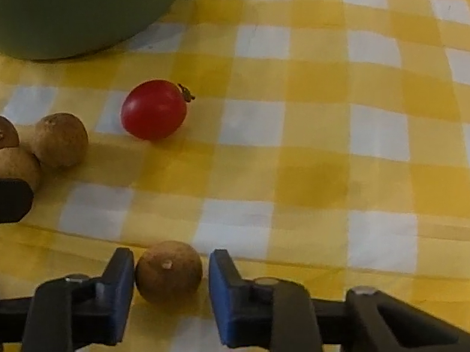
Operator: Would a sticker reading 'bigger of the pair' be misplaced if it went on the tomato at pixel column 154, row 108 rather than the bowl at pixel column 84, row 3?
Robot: yes
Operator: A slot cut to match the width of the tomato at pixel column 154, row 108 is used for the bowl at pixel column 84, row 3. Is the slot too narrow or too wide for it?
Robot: too narrow
